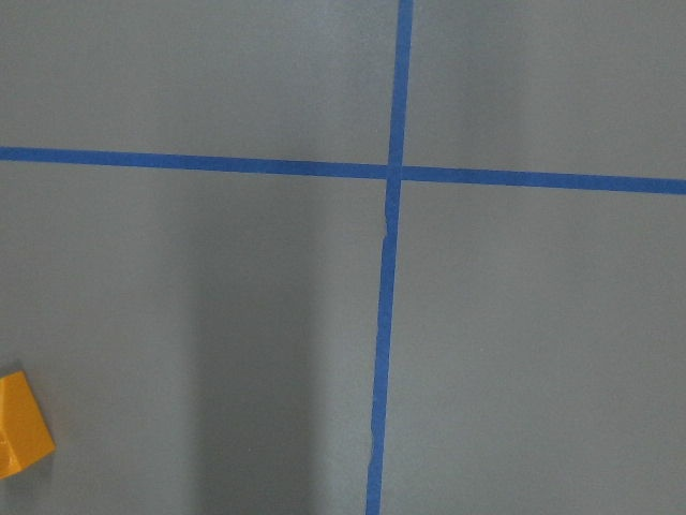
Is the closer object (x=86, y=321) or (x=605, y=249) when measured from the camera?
(x=605, y=249)

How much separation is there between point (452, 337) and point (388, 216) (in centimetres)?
9.5

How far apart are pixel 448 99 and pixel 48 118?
11.24 inches

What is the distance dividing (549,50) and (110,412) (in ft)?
1.31

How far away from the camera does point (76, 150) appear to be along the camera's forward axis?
0.36 metres

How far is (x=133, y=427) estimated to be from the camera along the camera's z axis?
1.179ft

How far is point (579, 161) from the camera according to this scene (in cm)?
33.6

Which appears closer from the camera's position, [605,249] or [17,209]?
[605,249]

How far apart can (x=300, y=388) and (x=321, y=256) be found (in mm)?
95

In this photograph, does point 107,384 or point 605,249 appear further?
point 107,384

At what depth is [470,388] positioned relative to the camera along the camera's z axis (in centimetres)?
34.4

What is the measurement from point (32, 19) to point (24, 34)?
0.49 inches

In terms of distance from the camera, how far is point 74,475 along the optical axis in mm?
363

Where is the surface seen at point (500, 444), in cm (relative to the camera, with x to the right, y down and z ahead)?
(10.8, 13.1, 34.4)

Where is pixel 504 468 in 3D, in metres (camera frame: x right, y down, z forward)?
(0.111, 0.148, 0.344)

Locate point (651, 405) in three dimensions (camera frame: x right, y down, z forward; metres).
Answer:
(0.210, 0.102, 0.338)

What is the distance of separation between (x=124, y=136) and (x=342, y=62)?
16.3cm

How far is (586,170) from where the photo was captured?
33.6 cm

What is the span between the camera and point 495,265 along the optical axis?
341 mm

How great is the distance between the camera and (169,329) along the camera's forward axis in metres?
0.36

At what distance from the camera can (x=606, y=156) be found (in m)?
0.34
